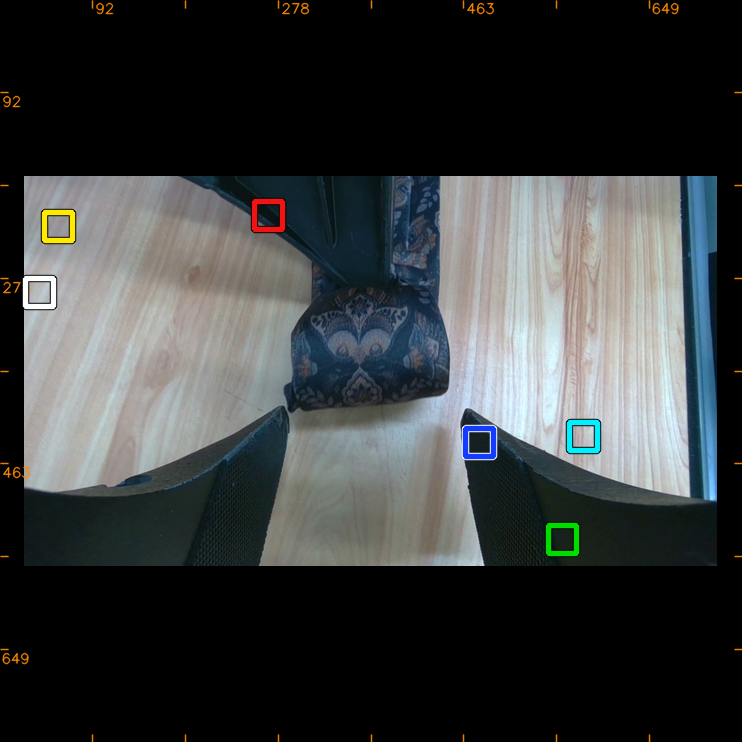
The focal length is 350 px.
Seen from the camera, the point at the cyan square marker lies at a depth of 6.8 inches.
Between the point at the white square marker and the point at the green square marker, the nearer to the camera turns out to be the point at the green square marker.
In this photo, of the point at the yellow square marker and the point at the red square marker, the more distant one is the point at the yellow square marker.
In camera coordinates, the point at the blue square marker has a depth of 4.8 inches.
